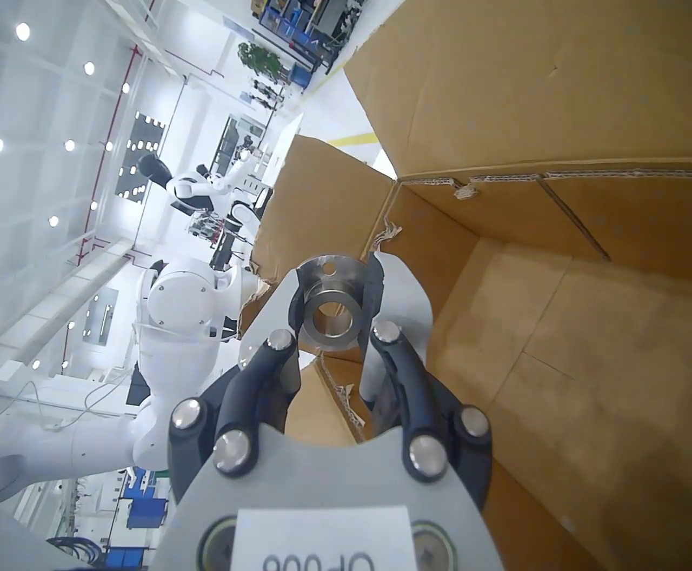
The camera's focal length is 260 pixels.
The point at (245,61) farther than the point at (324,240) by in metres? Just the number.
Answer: 5.07
